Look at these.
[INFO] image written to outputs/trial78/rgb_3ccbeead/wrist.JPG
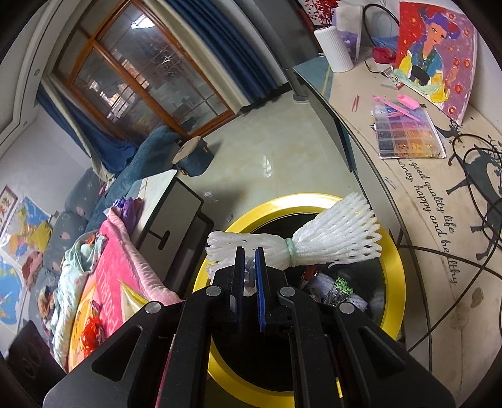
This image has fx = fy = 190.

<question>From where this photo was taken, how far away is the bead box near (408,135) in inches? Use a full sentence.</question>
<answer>The image puts the bead box near (408,135) at a depth of 9.9 inches.</answer>
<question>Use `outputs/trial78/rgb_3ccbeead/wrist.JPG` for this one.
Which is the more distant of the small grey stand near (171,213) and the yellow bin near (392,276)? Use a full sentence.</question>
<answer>Checking the small grey stand near (171,213) against the yellow bin near (392,276), the farther from the camera turns out to be the small grey stand.</answer>
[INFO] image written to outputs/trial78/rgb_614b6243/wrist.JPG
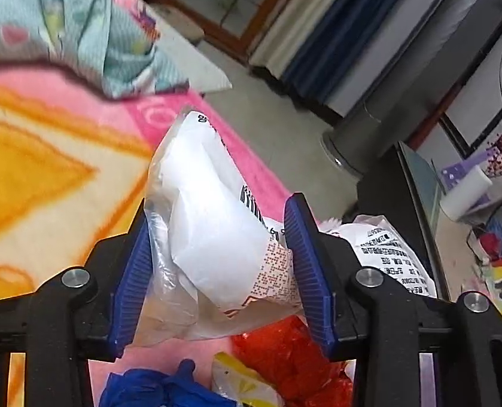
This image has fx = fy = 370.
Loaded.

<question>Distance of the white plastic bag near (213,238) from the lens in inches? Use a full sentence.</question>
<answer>From where the picture was taken, the white plastic bag near (213,238) is about 4.0 inches away.</answer>
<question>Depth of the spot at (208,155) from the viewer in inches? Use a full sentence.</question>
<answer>The spot at (208,155) appears at a camera distance of 4.5 inches.</answer>
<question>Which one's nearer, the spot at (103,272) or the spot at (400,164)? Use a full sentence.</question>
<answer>Of the spot at (103,272) and the spot at (400,164), the shallower in depth is the spot at (103,272).</answer>
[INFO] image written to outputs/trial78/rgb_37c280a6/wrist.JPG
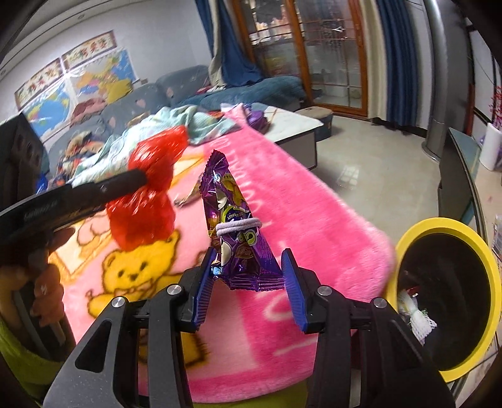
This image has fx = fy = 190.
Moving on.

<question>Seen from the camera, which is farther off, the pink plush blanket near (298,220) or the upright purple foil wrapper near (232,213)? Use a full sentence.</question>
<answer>Of the pink plush blanket near (298,220) and the upright purple foil wrapper near (232,213), the camera is farther from the pink plush blanket.</answer>
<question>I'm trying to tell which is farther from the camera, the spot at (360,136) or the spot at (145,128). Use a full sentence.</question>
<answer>Checking the spot at (360,136) against the spot at (145,128), the farther from the camera turns out to be the spot at (360,136).</answer>
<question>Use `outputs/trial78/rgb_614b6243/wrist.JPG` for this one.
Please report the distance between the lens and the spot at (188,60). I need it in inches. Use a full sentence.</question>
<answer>As far as I can tell, the spot at (188,60) is 34.5 inches from the camera.</answer>
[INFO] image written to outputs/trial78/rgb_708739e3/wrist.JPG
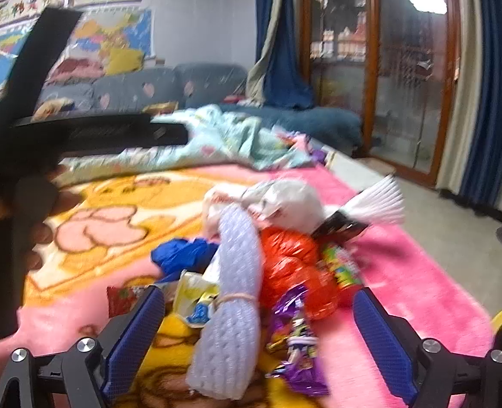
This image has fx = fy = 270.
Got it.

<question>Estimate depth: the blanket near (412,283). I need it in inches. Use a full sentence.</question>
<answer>The blanket near (412,283) lies at roughly 10.2 inches from the camera.</answer>
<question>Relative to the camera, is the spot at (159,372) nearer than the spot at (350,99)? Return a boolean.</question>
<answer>True</answer>
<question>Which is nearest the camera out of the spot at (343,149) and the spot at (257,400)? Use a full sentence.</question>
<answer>Of the spot at (343,149) and the spot at (257,400), the shallower in depth is the spot at (257,400).</answer>
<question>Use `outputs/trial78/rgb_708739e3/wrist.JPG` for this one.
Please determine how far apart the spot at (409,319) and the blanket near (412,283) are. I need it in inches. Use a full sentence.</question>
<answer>Between the spot at (409,319) and the blanket near (412,283), the distance is 2.4 inches.</answer>
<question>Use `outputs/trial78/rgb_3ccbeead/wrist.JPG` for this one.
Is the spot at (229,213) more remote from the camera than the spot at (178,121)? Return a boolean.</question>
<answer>False</answer>
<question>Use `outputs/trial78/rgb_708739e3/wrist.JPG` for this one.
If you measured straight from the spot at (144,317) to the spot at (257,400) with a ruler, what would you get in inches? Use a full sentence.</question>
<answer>The estimated distance from the spot at (257,400) to the spot at (144,317) is 4.9 inches.</answer>
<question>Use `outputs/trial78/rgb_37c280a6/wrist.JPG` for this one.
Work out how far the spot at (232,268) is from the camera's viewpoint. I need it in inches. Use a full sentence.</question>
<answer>The distance between the lens and the spot at (232,268) is 3.9 inches.</answer>
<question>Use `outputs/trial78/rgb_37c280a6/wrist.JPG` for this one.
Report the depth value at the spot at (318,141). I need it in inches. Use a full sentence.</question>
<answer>The depth of the spot at (318,141) is 59.6 inches.</answer>
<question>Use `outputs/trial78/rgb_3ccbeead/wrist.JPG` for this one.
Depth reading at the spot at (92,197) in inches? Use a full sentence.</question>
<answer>The distance from the camera to the spot at (92,197) is 88.3 inches.</answer>
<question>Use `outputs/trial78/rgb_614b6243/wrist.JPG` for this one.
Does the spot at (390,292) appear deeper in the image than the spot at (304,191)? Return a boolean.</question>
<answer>False</answer>
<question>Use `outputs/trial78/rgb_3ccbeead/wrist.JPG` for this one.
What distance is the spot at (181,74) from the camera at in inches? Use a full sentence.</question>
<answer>From where the picture was taken, the spot at (181,74) is about 69.7 inches away.</answer>
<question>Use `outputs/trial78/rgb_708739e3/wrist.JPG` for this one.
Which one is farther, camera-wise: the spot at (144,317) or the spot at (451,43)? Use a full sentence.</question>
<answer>Of the spot at (144,317) and the spot at (451,43), the one farther from the camera is the spot at (451,43).</answer>
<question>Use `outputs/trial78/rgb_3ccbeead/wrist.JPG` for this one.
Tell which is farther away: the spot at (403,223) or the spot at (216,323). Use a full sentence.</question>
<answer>Of the spot at (403,223) and the spot at (216,323), the more distant from the viewpoint is the spot at (403,223).</answer>
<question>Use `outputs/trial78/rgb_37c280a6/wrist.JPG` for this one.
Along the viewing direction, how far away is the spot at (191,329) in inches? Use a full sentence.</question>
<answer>Looking through the camera, the spot at (191,329) is about 2.5 inches away.</answer>
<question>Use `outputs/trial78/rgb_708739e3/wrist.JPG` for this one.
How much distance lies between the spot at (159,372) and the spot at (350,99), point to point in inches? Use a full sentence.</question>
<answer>Measured point to point, the spot at (159,372) and the spot at (350,99) are 110.0 inches apart.</answer>
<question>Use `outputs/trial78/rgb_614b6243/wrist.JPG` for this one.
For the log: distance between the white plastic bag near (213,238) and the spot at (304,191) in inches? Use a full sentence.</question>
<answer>A straight line from the white plastic bag near (213,238) to the spot at (304,191) would be 61.5 inches long.</answer>
